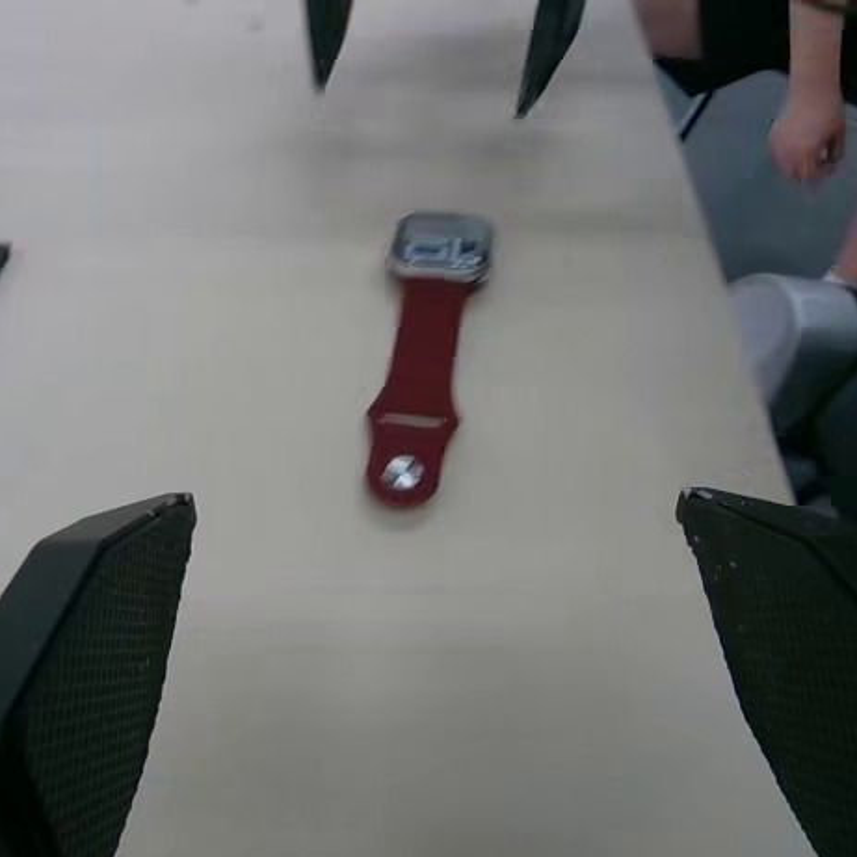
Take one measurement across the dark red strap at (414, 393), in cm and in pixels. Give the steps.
True size ≈ 2.1 cm
Edge pixels: (381, 389), (453, 398)
Apparent size = √((453 − 381)² + (398 − 389)²) = 73 px
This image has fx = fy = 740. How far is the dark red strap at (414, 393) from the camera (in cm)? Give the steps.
Depth = focal length × true size / apparent size = 740 × 2.1 / 73 = 21.3 cm
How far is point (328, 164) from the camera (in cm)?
30.4
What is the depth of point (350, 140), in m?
0.316
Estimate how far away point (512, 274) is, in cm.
25.6
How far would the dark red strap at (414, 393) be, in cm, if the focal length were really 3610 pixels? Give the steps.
Depth = focal length × true size / apparent size = 3610 × 2.1 / 73 = 103.8 cm
